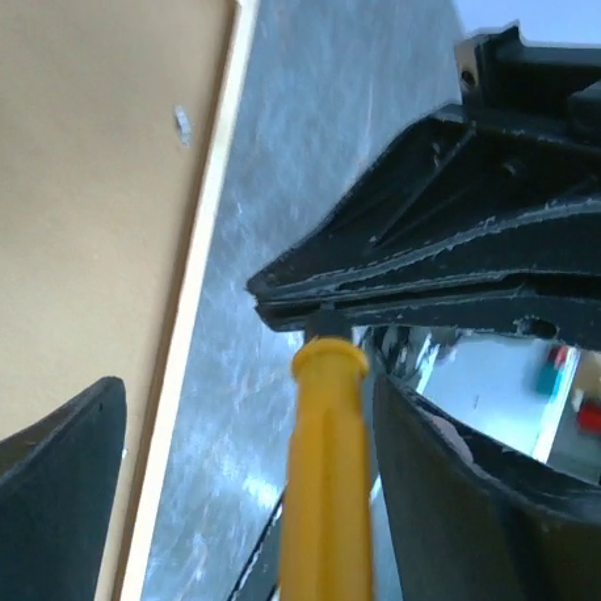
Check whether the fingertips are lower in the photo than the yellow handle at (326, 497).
No.
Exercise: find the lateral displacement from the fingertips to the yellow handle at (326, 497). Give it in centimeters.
From here, 1.6 cm to the right.
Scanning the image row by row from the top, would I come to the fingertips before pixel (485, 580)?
Yes.
